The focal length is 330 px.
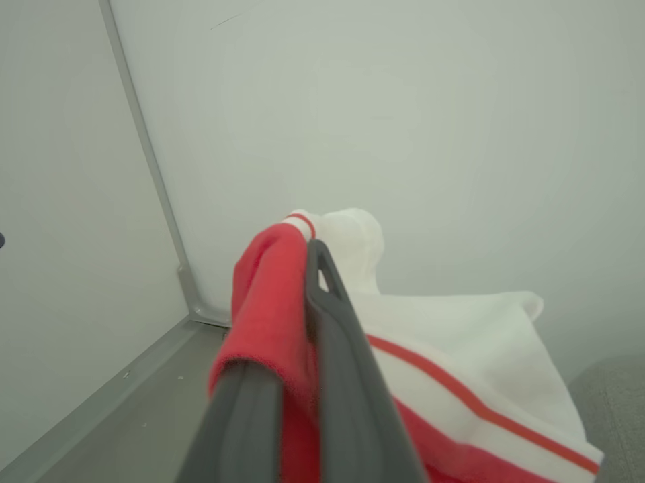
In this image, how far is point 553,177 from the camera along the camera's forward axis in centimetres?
46.3

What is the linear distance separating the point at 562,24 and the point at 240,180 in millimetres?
518

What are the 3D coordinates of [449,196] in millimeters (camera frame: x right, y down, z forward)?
(187, -65, 520)

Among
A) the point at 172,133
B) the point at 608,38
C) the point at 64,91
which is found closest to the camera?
the point at 608,38

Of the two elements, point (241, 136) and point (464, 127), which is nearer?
point (464, 127)

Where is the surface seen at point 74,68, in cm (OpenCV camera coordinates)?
(-45.0, -31.9, 57.0)

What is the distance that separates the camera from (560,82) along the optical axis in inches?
16.70

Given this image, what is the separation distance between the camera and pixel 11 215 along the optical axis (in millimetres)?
489

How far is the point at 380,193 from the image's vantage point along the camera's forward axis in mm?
559

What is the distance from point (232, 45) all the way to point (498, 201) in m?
0.49

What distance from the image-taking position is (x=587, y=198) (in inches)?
17.98

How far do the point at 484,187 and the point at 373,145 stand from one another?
0.17 m

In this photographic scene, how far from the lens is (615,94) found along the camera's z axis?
16.09 inches

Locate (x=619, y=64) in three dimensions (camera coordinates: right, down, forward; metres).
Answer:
(0.326, -0.194, 0.397)

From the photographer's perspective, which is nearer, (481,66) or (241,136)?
(481,66)

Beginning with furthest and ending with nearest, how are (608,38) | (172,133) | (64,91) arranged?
(172,133) → (64,91) → (608,38)

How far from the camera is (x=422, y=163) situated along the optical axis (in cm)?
51.7

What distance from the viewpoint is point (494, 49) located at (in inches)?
17.19

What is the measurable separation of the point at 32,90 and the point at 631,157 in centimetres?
86.7

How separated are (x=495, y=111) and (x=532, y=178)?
101mm

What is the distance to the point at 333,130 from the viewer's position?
552 millimetres

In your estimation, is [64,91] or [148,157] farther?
[148,157]

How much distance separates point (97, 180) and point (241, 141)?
299mm
